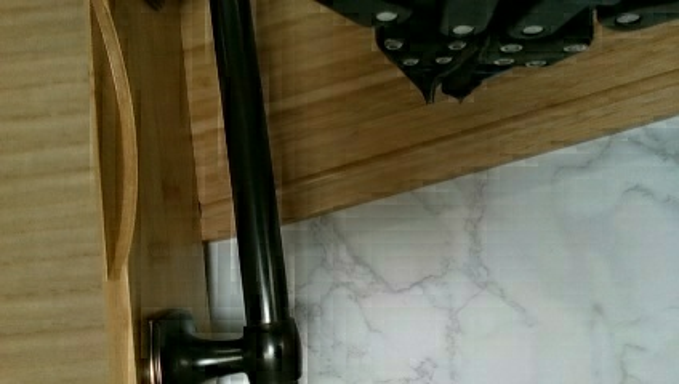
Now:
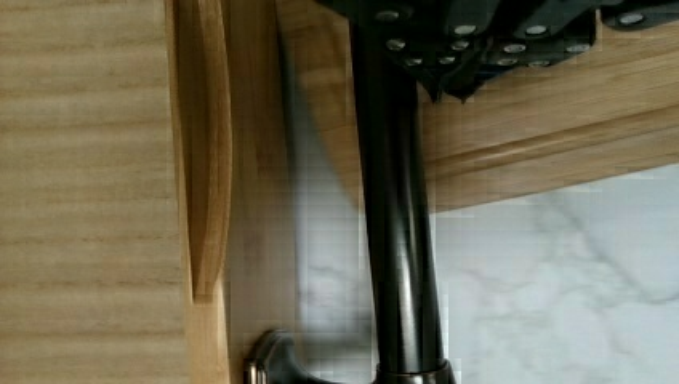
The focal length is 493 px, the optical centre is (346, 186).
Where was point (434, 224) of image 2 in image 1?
hidden
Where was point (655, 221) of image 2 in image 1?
[395, 232]
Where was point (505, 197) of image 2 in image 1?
[289, 221]
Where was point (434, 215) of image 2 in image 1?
hidden
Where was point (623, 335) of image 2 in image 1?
[376, 317]
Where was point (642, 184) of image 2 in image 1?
[385, 206]
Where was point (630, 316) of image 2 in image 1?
[380, 302]
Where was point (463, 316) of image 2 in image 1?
hidden
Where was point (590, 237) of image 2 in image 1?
[351, 246]
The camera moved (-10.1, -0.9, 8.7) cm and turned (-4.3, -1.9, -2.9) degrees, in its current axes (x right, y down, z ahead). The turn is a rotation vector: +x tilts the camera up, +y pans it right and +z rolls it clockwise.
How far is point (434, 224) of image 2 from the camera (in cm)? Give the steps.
Same point in image 1: hidden, so can't triangulate
Depth ≈ 23.9 cm
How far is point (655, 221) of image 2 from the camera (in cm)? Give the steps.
Same point in image 1: (395, 232)
Lens distortion: small
With the camera's turn undone = (395, 232) rotated by (4.3, 1.9, 2.9) degrees = (410, 198)
Parallax in x = 410 - 655 = -245 px
Pixels from centre = 410 - 346 = 64 px
Depth = (focal length · move right - pixels from centre · move ahead) / parallax = (493 · (-10.1) - 64 · 8.7) / (-245) = (-4979.3 - 556.8) / (-245) = -5536.1 / (-245) = 22.6 cm
